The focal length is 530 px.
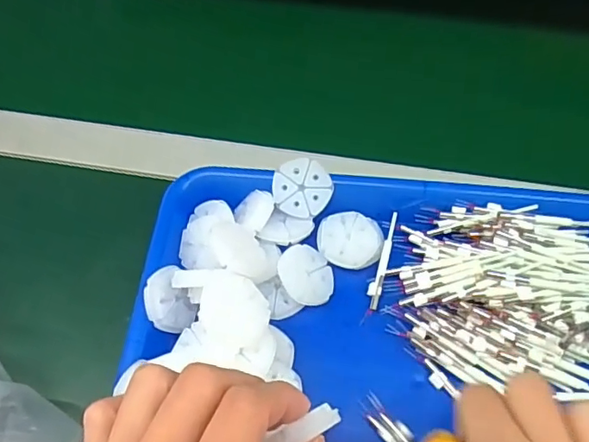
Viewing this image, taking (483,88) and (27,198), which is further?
(483,88)

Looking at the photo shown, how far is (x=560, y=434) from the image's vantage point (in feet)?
0.724

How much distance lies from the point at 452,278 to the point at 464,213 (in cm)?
4.7

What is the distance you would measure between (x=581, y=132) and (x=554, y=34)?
12.5cm

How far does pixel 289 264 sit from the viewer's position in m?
0.321

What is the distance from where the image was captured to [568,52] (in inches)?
25.43

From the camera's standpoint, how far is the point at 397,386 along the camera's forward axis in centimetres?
30.6

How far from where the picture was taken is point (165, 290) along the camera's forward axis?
30.4cm

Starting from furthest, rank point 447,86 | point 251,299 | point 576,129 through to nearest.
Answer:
point 447,86 > point 576,129 > point 251,299

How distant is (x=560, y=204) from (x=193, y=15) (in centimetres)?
52.4

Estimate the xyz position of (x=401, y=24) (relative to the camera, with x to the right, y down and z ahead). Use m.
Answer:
(0.147, -0.270, 0.734)

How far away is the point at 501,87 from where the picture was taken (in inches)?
27.42

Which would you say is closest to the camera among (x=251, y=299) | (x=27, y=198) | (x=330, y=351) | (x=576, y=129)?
(x=251, y=299)

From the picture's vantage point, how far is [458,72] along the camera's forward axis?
719mm

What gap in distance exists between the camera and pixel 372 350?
315 mm

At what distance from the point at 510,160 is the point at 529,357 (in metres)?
0.453

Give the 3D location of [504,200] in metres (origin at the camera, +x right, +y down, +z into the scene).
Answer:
(0.134, -0.013, 0.342)

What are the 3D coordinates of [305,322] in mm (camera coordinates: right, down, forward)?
(7, 61, 320)

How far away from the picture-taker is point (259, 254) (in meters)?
0.313

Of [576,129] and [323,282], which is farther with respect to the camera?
[576,129]

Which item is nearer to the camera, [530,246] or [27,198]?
[530,246]

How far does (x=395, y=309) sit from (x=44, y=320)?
8.42 inches
